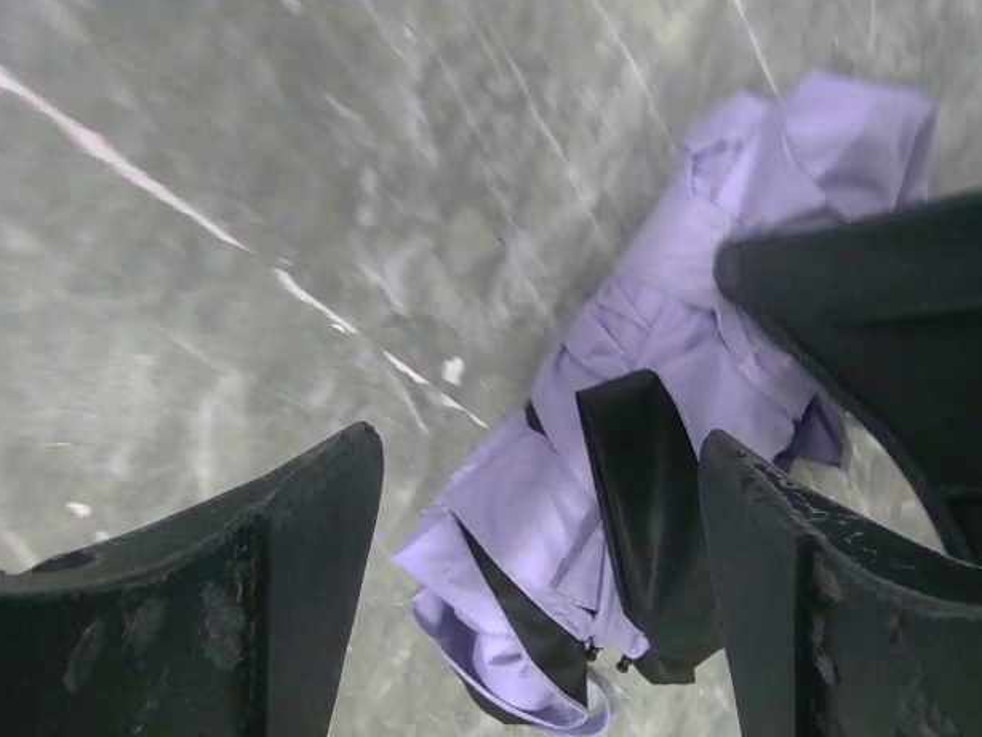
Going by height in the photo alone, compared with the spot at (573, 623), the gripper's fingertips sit higher.
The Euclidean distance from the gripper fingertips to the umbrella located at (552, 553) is 46 millimeters.
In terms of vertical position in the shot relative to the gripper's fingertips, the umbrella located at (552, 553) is further down.
